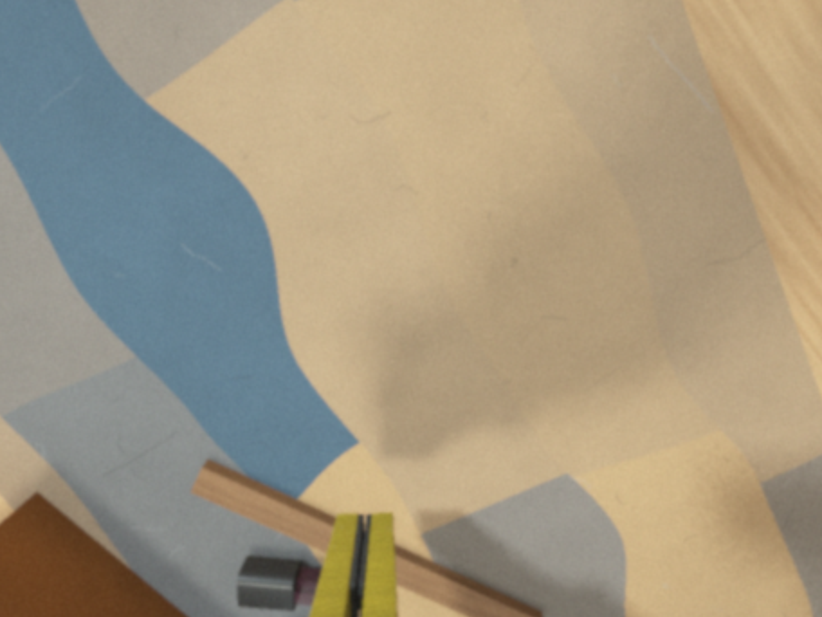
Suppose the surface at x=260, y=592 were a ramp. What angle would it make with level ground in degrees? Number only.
2
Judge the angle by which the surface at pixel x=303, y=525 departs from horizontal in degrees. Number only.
1
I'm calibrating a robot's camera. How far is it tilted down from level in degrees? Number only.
71
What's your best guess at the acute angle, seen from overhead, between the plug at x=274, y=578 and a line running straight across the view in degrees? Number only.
4
